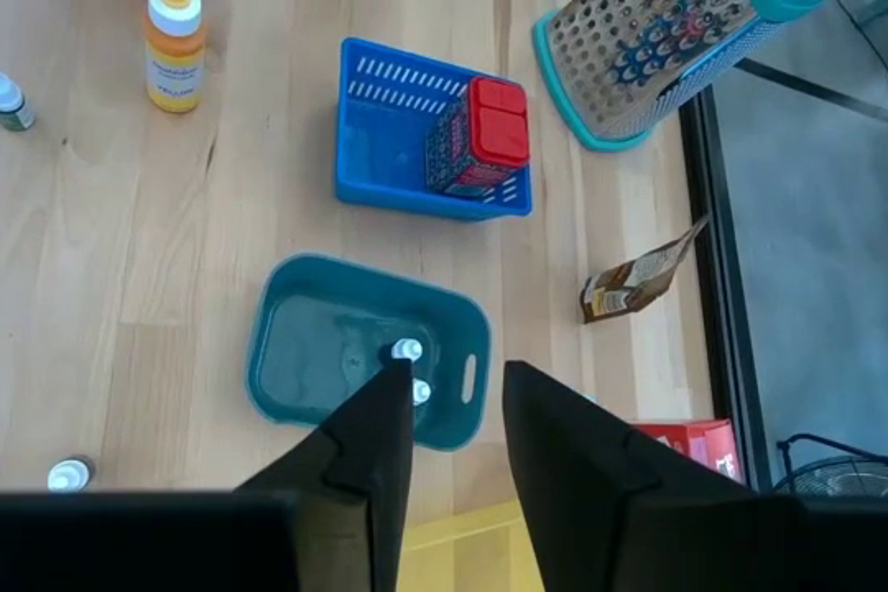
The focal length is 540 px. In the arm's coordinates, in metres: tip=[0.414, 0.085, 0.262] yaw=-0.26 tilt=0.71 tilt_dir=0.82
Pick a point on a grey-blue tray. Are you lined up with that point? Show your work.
Grey-blue tray: pixel (293, 356)
Where the gripper would land if lowered vertically: (280, 417)
Gap right in the image ≈ 0.010 m
Gap up in the image ≈ 0.042 m
Image right, in the arm's axes = (cos(yaw), sin(yaw)) = (cos(-0.26), sin(-0.26)) = (0.966, -0.257)
Image up, in the arm's axes = (-sin(yaw), cos(yaw)) = (0.257, 0.966)
Move = gap right × image right + gap up × image up = 0.010 × (0.966, -0.257) + 0.042 × (0.257, 0.966) = (0.020, 0.038) m
New position = tip + move = (0.414, 0.085) + (0.020, 0.038) = (0.434, 0.123) m
Length of the move = √(0.020² + 0.038²) = 0.043 m
Lined up (within 0.02 m)? 0.043 ≥ 0.02, so no
